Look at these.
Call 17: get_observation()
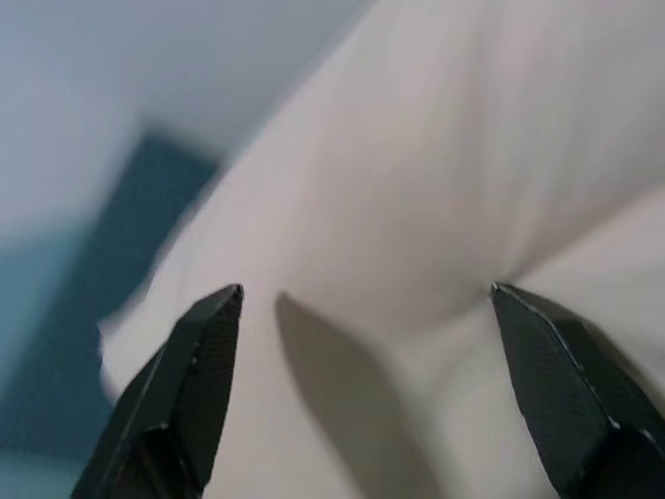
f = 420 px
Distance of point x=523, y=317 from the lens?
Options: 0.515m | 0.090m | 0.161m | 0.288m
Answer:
0.090m
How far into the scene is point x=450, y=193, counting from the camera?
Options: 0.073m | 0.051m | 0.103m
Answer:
0.103m
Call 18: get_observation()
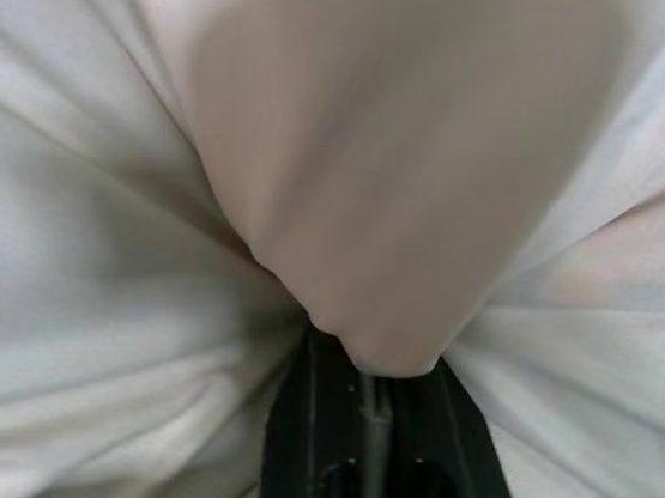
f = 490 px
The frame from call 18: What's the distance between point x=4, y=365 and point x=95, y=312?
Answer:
0.013m
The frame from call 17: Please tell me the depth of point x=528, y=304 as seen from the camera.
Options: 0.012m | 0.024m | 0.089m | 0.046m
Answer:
0.089m
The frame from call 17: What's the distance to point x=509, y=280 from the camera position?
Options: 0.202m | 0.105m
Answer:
0.105m
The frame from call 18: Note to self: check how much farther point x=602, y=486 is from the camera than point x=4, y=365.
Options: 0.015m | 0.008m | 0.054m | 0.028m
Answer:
0.028m
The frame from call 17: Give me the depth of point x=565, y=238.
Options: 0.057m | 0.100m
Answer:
0.100m
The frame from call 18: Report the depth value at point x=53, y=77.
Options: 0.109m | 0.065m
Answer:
0.065m
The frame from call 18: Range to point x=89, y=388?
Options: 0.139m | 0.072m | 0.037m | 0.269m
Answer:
0.072m
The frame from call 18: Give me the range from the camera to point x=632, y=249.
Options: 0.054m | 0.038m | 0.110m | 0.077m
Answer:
0.077m
